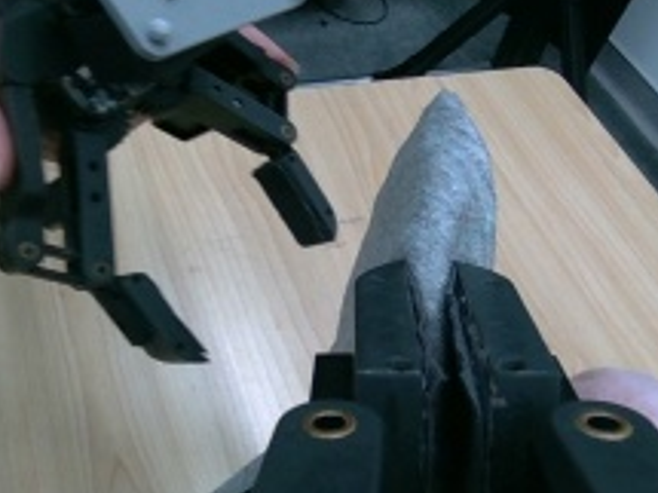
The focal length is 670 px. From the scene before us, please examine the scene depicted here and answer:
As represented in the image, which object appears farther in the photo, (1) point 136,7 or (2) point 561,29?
(2) point 561,29

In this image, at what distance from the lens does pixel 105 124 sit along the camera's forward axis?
223 mm

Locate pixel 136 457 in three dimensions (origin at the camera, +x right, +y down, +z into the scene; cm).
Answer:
(-10.3, 11.3, 35.8)

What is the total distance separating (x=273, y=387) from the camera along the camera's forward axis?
39.5 cm

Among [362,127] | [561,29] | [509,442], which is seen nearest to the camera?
[509,442]

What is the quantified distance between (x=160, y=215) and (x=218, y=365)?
0.407 ft

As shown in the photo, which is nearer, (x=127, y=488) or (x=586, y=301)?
(x=127, y=488)

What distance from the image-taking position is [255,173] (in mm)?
276

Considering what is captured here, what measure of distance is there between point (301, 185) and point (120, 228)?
0.730 feet

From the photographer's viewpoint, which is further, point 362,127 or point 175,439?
point 362,127

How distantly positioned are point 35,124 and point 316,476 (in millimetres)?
183

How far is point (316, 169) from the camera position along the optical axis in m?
0.518

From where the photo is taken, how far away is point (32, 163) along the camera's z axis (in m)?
0.208

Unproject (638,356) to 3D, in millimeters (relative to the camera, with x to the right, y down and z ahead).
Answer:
(217, 77, 448)

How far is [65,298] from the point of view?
0.414 metres

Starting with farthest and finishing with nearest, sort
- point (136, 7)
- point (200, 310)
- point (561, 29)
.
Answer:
point (561, 29) → point (200, 310) → point (136, 7)

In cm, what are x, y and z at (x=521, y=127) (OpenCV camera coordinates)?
(17.3, -10.7, 59.0)

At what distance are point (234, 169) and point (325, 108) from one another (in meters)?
0.108

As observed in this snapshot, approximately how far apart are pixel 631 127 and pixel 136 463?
62.90 inches

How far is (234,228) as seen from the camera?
1.540 feet

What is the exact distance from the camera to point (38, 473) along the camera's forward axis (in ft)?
1.136

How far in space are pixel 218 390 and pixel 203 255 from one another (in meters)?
0.100

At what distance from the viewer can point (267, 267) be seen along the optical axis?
0.451 metres
